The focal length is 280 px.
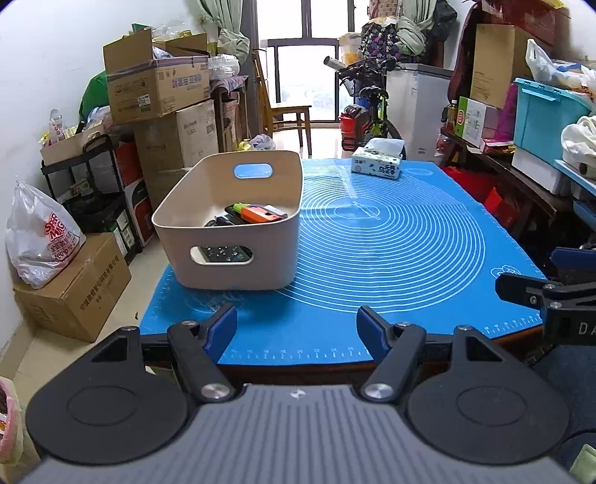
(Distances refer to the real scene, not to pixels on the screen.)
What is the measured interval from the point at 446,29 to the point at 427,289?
2.214 m

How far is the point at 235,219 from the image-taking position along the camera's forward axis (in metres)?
0.478

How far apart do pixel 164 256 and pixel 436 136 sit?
5.529 feet

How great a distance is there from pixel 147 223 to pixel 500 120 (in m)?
1.703

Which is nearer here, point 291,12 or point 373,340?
point 373,340

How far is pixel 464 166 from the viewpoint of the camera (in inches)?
51.06

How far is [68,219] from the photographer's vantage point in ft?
2.650

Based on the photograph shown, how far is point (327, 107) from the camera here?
310.7cm

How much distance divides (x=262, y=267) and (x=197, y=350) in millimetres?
267

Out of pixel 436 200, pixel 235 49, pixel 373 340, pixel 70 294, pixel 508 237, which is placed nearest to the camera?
pixel 373 340

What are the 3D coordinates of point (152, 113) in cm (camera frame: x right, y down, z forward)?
(-55.4, -49.6, 85.9)

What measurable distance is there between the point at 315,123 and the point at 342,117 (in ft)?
3.206

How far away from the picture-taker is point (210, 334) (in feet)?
0.318

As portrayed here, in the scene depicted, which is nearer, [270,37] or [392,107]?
[392,107]

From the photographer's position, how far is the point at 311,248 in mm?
464

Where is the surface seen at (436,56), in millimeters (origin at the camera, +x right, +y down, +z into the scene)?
(1145, -1581, 1721)

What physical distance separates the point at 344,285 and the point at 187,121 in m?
1.016

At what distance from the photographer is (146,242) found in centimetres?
126.1

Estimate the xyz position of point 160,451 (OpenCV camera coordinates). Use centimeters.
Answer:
(-2.6, 3.9, 3.7)

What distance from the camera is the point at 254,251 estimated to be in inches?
12.67

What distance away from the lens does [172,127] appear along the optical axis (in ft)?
3.203

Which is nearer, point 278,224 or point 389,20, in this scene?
point 278,224

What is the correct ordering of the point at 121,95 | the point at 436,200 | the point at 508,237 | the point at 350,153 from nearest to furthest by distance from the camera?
the point at 508,237
the point at 436,200
the point at 121,95
the point at 350,153
